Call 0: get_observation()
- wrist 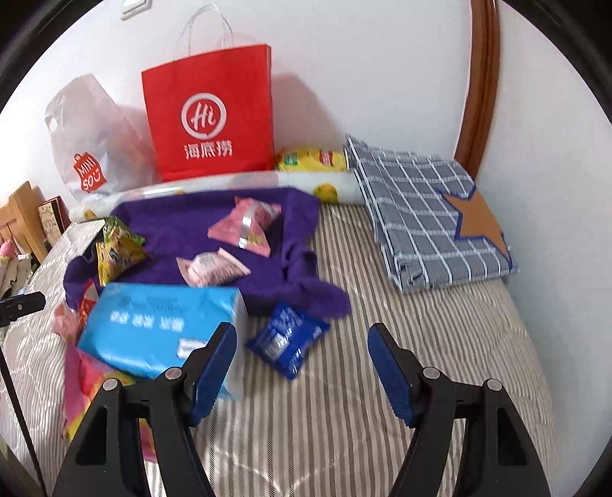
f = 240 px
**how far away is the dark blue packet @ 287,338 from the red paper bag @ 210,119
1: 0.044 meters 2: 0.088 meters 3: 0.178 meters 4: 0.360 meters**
4

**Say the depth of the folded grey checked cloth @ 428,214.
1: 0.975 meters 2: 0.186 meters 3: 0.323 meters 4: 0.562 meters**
3

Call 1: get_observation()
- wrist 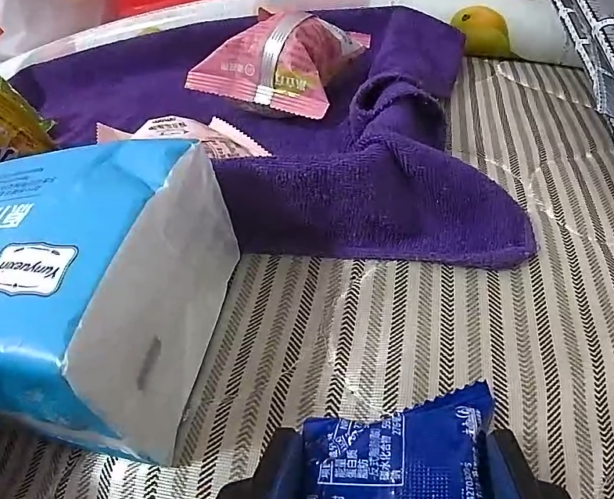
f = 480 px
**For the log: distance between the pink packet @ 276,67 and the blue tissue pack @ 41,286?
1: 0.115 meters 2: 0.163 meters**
2

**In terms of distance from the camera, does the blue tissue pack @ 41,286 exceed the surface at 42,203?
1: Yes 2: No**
2

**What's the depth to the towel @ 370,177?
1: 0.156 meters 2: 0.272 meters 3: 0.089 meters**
1

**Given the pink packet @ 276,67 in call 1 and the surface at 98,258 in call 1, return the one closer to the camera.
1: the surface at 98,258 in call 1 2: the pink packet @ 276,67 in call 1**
1

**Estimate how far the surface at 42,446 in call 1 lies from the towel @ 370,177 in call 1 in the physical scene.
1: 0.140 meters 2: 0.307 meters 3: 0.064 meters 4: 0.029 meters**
1

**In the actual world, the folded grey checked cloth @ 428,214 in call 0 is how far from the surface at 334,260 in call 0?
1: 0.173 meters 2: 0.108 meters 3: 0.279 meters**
1

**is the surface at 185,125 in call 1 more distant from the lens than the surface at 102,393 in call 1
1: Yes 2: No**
1

